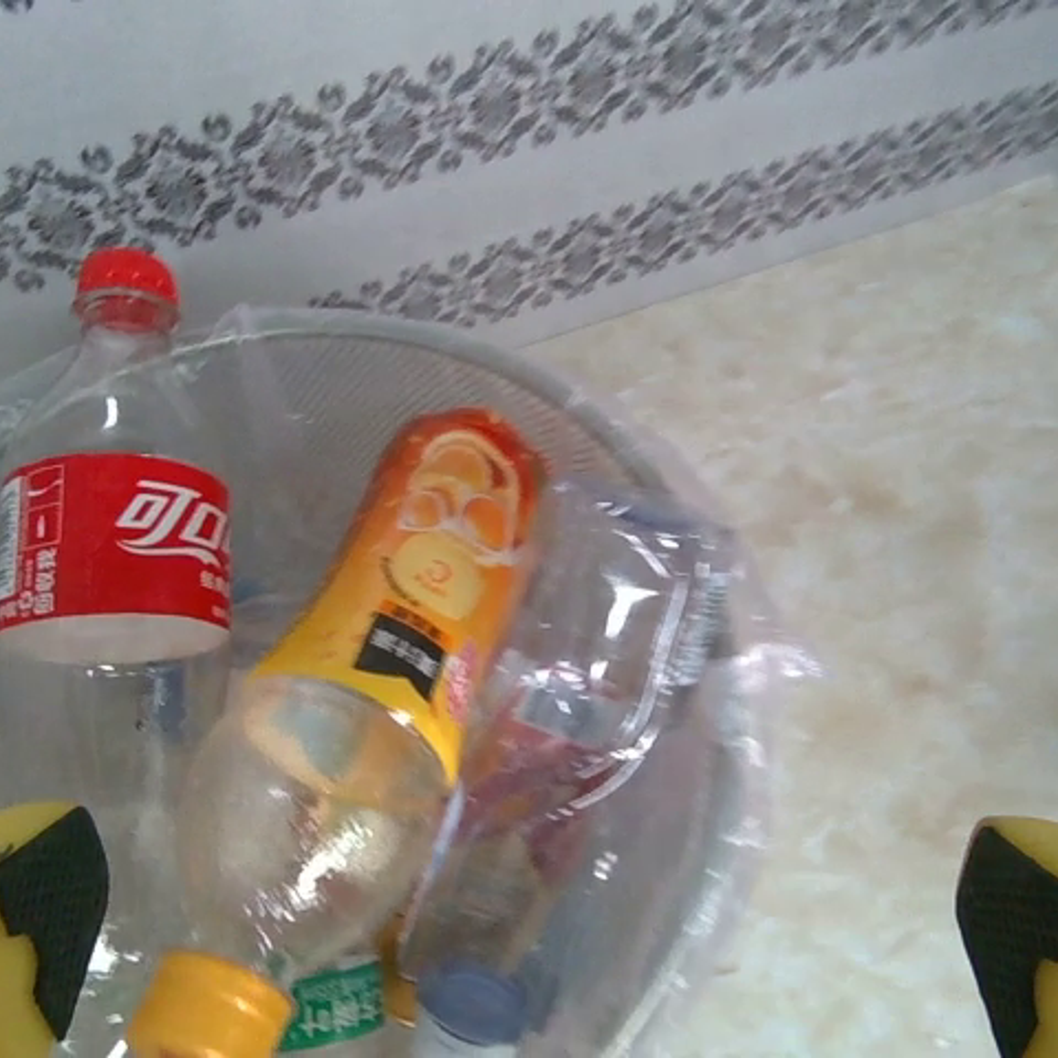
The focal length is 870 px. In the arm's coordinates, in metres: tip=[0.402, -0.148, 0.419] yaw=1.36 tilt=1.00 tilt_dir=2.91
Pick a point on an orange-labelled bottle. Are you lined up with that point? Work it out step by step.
Orange-labelled bottle: at (424, 576)
Spot straight below the gripper: (515, 976)
Gap right in the picture ≈ -0.027 m
Gap up in the picture ≈ 0.097 m
Picture right, in the arm's axes = (cos(yaw), sin(yaw)) = (cos(1.36), sin(1.36)) = (0.209, 0.978)
Picture up, in the arm's axes = (-sin(yaw), cos(yaw)) = (-0.978, 0.209)
Move = gap right · picture right + gap up · picture up = -0.027 · (0.209, 0.978) + 0.097 · (-0.978, 0.209) = (-0.101, -0.006) m
Target = tip + move = (0.402, -0.148) + (-0.101, -0.006) = (0.301, -0.154) m
Length of the move = √((-0.101)² + (-0.006)²) = 0.101 m
Lined up (within 0.02 m)? 0.101 ≥ 0.02, so no
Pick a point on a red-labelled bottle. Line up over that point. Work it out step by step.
Red-labelled bottle: at (115, 541)
Spot straight below the gripper: (515, 976)
Gap right in the picture ≈ -0.105 m
Gap up in the picture ≈ 0.095 m
Picture right, in the arm's axes = (cos(yaw), sin(yaw)) = (cos(1.36), sin(1.36)) = (0.209, 0.978)
Picture up, in the arm's axes = (-sin(yaw), cos(yaw)) = (-0.978, 0.209)
Move = gap right · picture right + gap up · picture up = -0.105 · (0.209, 0.978) + 0.095 · (-0.978, 0.209) = (-0.115, -0.083) m
Target = tip + move = (0.402, -0.148) + (-0.115, -0.083) = (0.287, -0.231) m
Length of the move = √((-0.115)² + (-0.083)²) = 0.142 m
Lined up before moving (within 0.02 m)? 0.142 ≥ 0.02, so no
